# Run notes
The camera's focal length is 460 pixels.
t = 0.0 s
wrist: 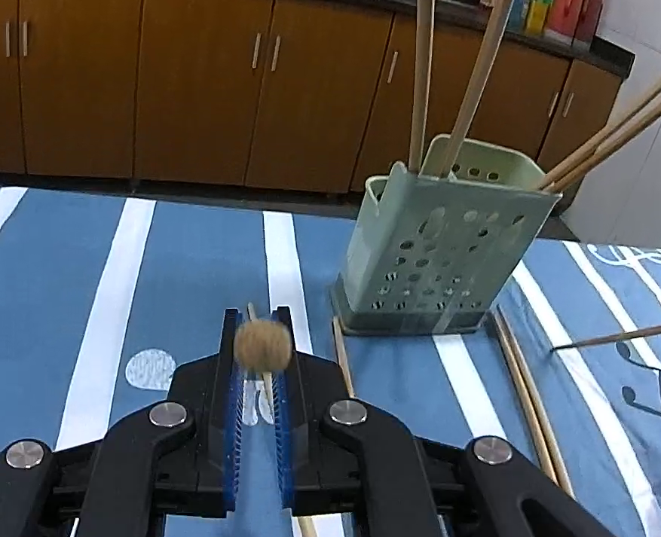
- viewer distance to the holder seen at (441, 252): 0.310 metres
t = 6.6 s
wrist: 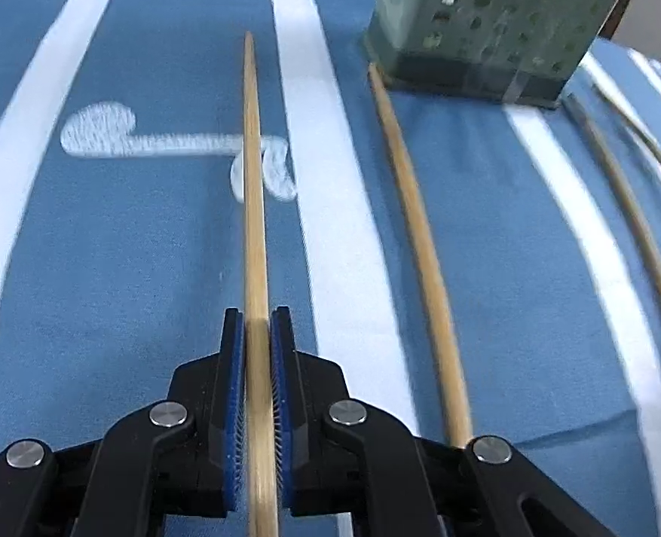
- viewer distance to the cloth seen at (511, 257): 0.183 metres
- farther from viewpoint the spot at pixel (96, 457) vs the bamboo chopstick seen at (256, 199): The bamboo chopstick seen at (256, 199)
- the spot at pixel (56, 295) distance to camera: 0.129 metres
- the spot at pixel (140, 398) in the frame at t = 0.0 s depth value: 0.259 metres
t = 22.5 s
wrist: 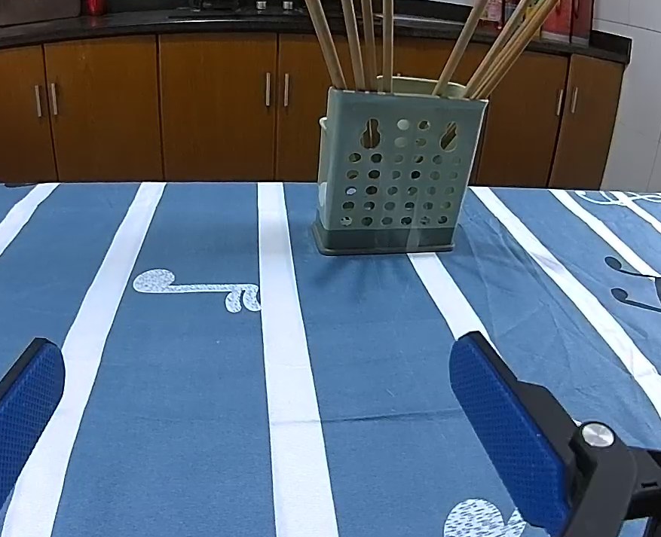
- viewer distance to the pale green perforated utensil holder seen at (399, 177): 0.372 metres
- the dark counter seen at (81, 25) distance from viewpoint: 1.200 metres
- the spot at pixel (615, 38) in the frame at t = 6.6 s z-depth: 1.571 metres
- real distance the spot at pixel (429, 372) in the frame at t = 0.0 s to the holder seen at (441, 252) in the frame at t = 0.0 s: 0.093 metres
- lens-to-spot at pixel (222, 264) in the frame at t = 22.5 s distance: 0.370 metres
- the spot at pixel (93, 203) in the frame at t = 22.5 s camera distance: 0.433 metres
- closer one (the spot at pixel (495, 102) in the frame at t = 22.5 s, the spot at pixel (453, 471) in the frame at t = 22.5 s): The spot at pixel (453, 471) in the frame at t = 22.5 s
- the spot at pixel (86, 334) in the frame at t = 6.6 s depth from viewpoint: 0.126 metres
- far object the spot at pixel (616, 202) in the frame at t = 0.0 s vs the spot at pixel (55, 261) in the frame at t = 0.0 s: The spot at pixel (616, 202) in the frame at t = 0.0 s
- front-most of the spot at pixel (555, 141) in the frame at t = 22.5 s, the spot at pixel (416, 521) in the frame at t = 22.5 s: The spot at pixel (416, 521) in the frame at t = 22.5 s
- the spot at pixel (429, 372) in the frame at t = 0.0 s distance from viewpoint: 0.339 metres
